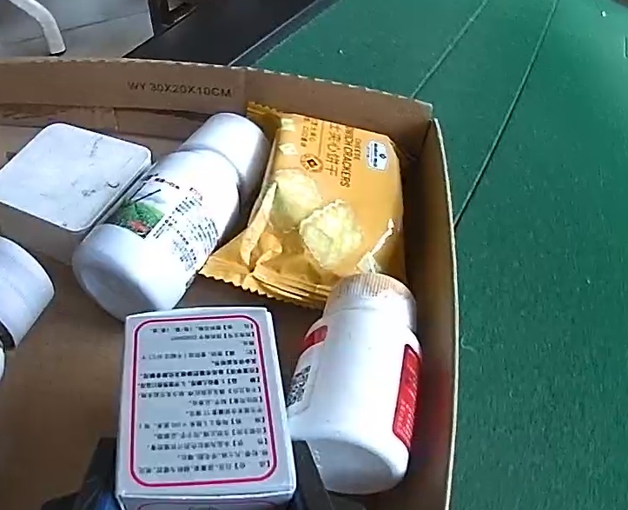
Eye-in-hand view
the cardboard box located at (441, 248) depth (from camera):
0.160 metres
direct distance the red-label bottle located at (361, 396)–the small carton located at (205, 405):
0.041 metres
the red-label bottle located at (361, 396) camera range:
0.126 metres
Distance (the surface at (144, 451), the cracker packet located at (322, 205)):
0.100 metres
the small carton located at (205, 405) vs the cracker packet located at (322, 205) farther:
the cracker packet
